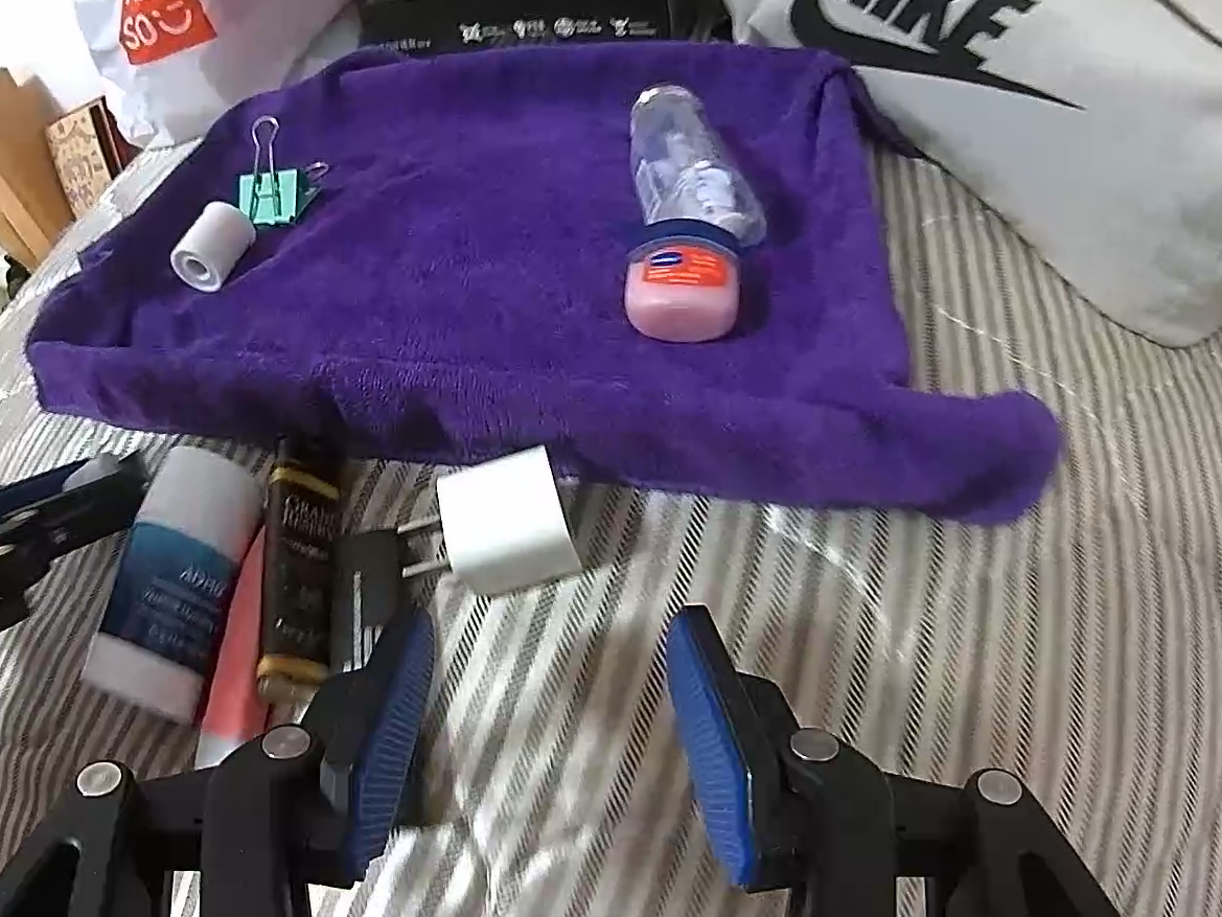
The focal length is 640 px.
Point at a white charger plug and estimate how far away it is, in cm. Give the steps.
Position in the image: (506, 520)
Endpoints: (462, 469), (500, 594)
Size in the image = √((500 - 462)² + (594 - 469)²) = 131 px
Real size ≈ 3.2 cm
Depth = focal length × real size / size in the image = 640 × 3.2 / 131 = 15.6 cm
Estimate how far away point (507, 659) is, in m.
0.153
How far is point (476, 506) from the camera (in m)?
0.149
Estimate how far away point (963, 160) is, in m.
0.196
